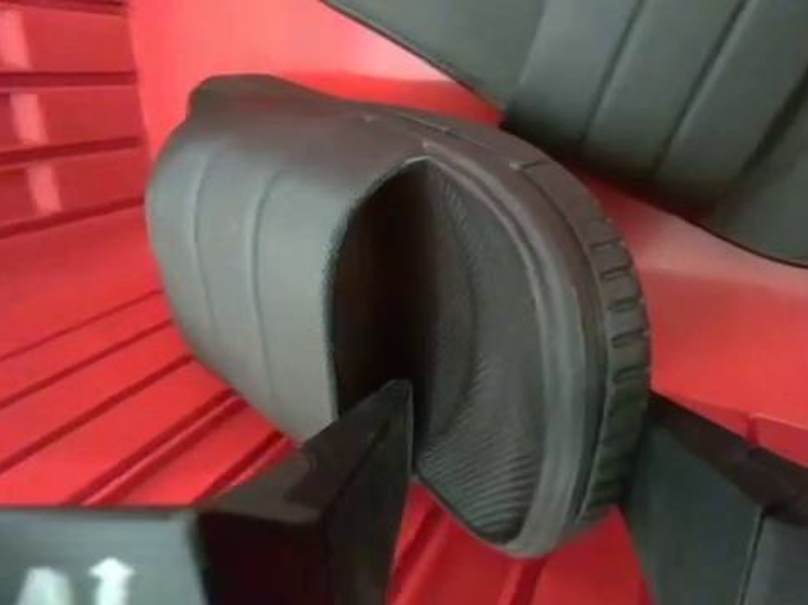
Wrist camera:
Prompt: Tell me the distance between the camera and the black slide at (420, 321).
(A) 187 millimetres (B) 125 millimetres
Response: B

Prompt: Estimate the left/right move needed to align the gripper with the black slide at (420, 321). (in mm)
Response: left: 19 millimetres

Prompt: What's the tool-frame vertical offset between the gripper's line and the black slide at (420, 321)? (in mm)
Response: up: 10 millimetres

